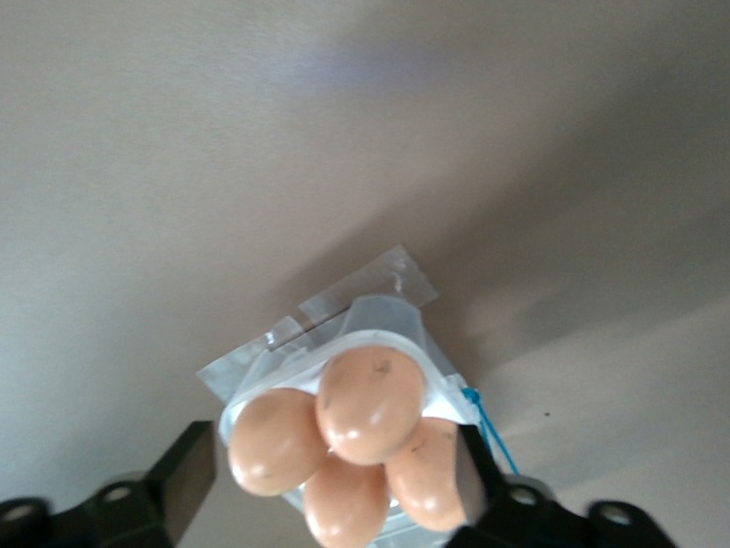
Check the distance from my fingertips to the orange-brown egg at pixel 346,496. Answer in mm. Reply in plain English.
Answer: The gap is 29 millimeters.
